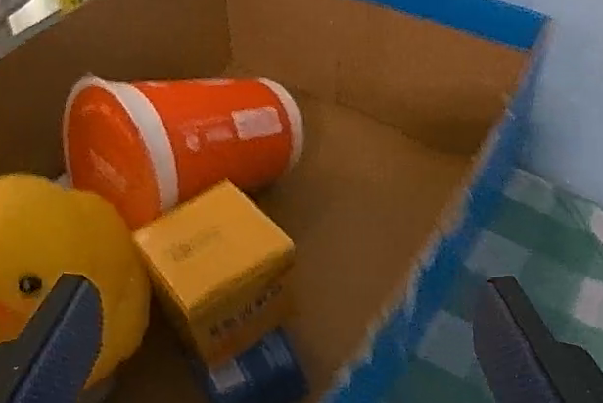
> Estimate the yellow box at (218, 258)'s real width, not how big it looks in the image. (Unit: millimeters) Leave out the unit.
54
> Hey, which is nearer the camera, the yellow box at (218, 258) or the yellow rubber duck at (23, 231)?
yellow rubber duck
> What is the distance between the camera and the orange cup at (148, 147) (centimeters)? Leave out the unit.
25.1
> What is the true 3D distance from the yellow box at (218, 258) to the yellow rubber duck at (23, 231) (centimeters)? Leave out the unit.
7.5
